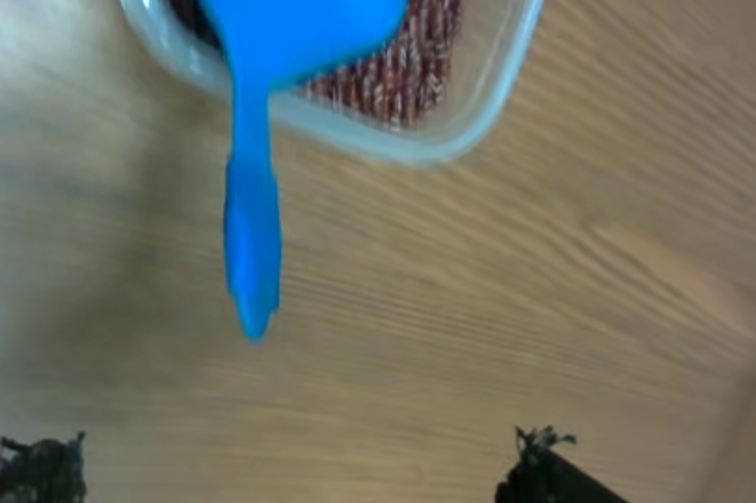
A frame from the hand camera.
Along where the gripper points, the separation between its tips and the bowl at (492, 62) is 187 mm.
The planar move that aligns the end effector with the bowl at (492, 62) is 76 mm right and 39 mm up.
